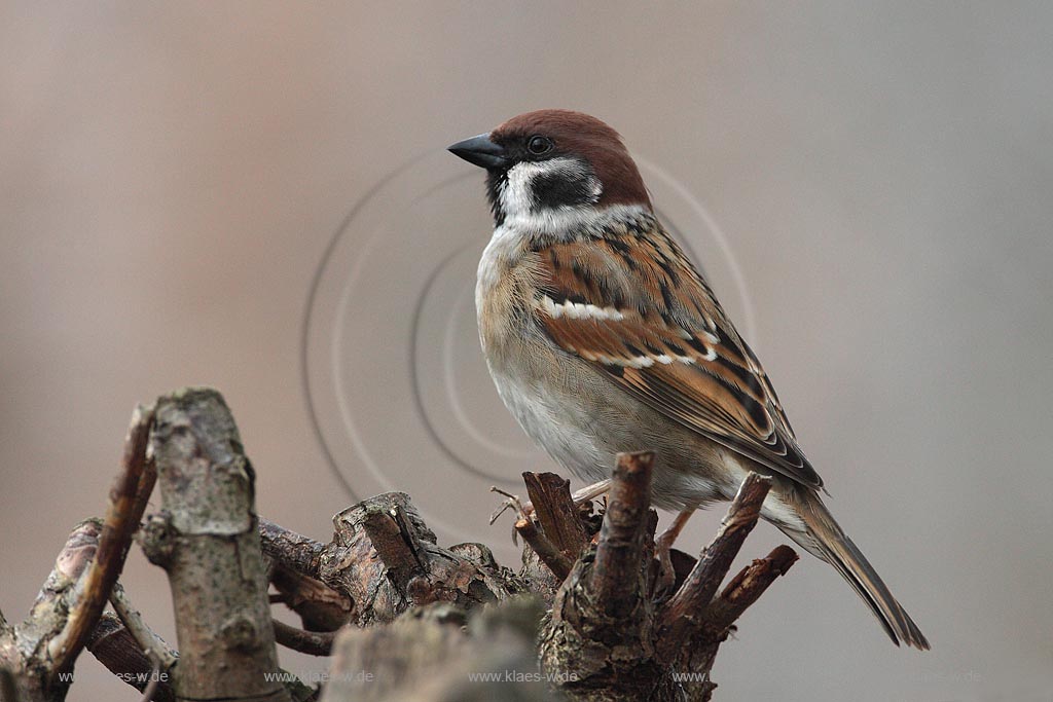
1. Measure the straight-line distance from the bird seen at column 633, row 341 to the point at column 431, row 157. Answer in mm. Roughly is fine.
The 3D distance between the bird seen at column 633, row 341 and the point at column 431, row 157 comes to 80 mm.
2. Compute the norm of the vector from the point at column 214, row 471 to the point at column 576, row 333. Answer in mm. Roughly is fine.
Between the point at column 214, row 471 and the point at column 576, row 333, the distance is 116 mm.
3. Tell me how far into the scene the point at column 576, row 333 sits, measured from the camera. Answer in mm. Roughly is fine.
From where the picture was taken, the point at column 576, row 333 is about 285 mm away.
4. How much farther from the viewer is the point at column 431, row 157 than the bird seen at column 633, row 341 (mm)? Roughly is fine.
The difference in camera distance, the point at column 431, row 157 minus the bird seen at column 633, row 341, is 55 mm.
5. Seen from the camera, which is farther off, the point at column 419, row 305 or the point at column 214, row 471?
Of the point at column 419, row 305 and the point at column 214, row 471, the one sitting further away is the point at column 419, row 305.
